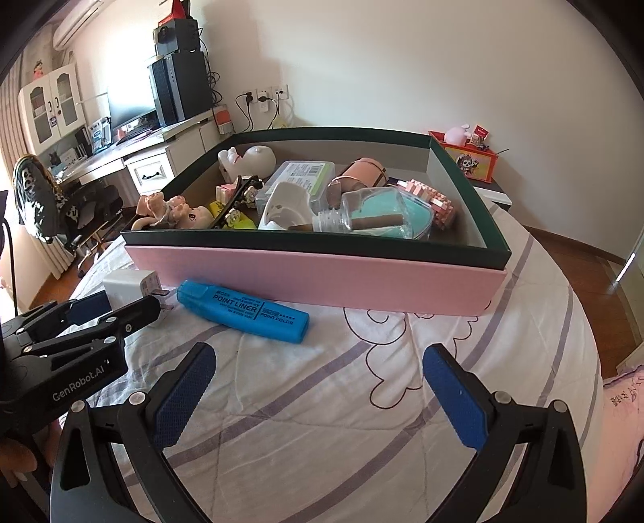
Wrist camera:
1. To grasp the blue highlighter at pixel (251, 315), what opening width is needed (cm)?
About 2.4 centimetres
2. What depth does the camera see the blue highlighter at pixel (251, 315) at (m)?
About 0.150 metres
